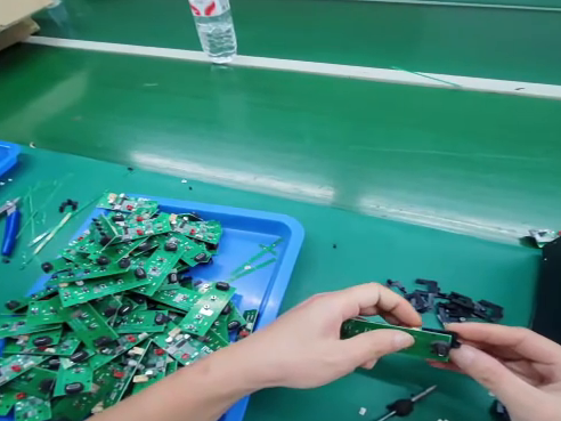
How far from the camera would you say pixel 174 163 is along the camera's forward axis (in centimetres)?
54.6

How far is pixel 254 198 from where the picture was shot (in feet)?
1.604

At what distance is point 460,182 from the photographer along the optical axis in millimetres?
503

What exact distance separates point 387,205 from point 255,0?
44.68 inches

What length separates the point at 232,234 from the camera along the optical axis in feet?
1.438

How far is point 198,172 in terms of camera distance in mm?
530

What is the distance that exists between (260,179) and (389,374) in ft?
1.152

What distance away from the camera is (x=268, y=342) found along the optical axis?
0.228 meters

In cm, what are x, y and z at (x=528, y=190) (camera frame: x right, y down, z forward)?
(32.8, -3.4, 48.9)

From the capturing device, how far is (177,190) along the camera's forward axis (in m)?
0.502

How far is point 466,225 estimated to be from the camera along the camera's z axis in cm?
44.9

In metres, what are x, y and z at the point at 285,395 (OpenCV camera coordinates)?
(0.005, 0.223, 0.310)

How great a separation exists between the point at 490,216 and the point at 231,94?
0.520 meters

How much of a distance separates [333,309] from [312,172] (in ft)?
1.064

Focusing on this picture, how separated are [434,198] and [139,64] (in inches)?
29.98

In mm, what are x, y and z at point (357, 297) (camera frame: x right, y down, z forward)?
(56, 84, 257)

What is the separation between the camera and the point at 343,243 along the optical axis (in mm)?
432
